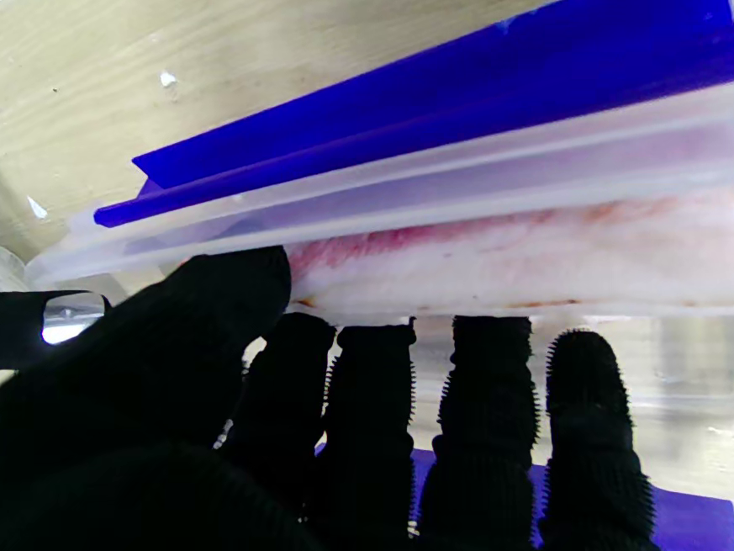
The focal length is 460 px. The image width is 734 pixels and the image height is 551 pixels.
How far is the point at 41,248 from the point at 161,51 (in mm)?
153

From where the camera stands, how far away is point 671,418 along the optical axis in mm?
157

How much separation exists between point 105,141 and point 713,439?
0.771 ft

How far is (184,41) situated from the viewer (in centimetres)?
13.2

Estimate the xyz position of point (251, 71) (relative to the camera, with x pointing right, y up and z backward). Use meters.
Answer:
(-0.034, 0.060, -0.131)

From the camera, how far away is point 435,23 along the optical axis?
0.357 feet

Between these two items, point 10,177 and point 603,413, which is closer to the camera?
point 603,413

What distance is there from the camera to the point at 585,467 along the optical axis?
0.11 metres

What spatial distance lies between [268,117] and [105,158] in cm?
8.4

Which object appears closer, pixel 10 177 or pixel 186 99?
pixel 186 99

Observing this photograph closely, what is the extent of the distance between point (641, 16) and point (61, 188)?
0.21 m

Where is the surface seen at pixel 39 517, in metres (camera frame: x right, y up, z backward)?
(-0.036, -0.027, -0.046)

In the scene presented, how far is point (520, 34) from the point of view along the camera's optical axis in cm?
10.3

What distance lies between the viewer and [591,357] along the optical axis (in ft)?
0.40

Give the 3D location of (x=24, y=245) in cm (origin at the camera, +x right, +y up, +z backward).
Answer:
(-18.8, 1.7, -23.2)

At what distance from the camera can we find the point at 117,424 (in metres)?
0.06

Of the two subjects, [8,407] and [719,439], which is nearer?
[8,407]

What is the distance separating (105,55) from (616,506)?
7.50 inches

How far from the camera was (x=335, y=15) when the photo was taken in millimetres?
115

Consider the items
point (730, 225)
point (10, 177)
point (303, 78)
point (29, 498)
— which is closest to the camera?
point (29, 498)

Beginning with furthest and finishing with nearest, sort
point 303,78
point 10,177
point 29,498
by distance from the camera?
point 10,177
point 303,78
point 29,498

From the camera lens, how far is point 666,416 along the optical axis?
0.16m

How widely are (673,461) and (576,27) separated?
147 millimetres
